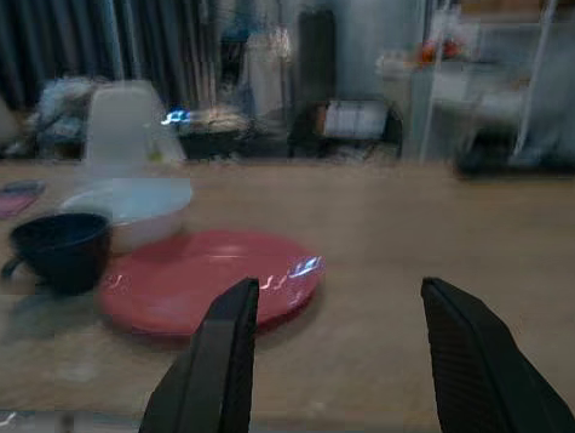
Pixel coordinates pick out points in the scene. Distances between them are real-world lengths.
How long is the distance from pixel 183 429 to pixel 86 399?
296 mm

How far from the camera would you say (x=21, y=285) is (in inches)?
18.59

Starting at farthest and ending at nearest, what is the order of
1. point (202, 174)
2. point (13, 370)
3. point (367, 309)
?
point (202, 174), point (367, 309), point (13, 370)

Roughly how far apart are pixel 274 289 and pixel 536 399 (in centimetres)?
37.3

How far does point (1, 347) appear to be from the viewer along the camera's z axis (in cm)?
37.9

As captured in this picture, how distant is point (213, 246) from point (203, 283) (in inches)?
2.74

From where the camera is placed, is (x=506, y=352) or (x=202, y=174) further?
(x=202, y=174)

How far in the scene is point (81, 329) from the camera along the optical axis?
1.308 ft

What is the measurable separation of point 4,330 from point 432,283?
0.407 metres

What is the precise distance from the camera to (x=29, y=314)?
42.3 cm

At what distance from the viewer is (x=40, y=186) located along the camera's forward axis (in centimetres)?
79.3

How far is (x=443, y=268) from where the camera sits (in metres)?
0.476

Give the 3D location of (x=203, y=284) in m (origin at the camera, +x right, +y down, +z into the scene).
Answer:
(-0.078, 0.063, 0.456)

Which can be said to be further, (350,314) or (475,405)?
(350,314)

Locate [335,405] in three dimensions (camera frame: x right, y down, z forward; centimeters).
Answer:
(3.0, 11.9, 30.5)

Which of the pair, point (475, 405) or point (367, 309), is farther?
point (367, 309)

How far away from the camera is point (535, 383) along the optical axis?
7.2 cm

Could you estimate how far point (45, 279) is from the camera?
1.412 feet

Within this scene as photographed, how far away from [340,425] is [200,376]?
0.795 ft

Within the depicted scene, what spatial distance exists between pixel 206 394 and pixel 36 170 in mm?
954

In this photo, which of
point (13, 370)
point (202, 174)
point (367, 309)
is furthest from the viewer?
point (202, 174)

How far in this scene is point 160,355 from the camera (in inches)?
14.23

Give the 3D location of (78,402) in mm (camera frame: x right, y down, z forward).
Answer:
(-138, 122, 318)
